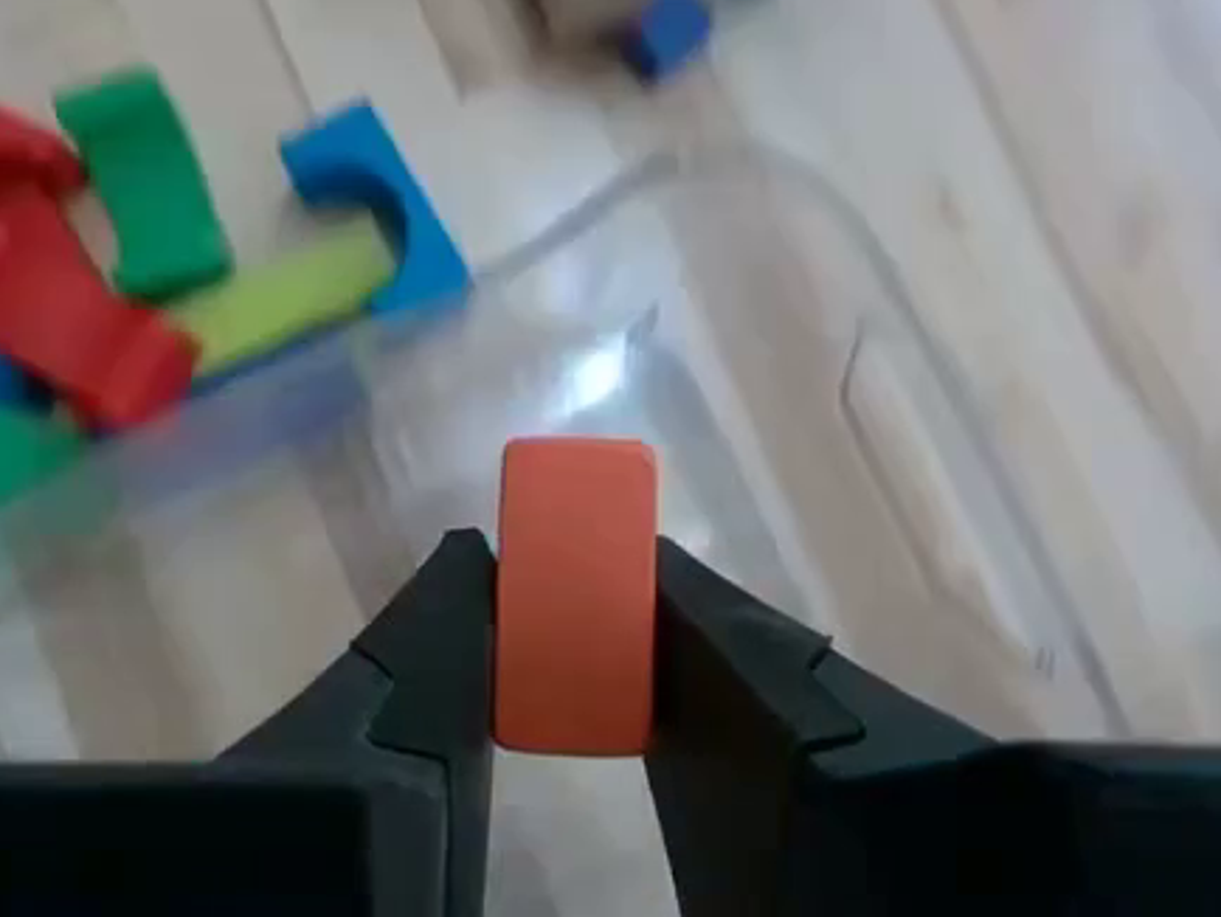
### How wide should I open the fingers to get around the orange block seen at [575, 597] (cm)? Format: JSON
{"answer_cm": 1.6}

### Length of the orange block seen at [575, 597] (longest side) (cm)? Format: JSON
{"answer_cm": 3.1}

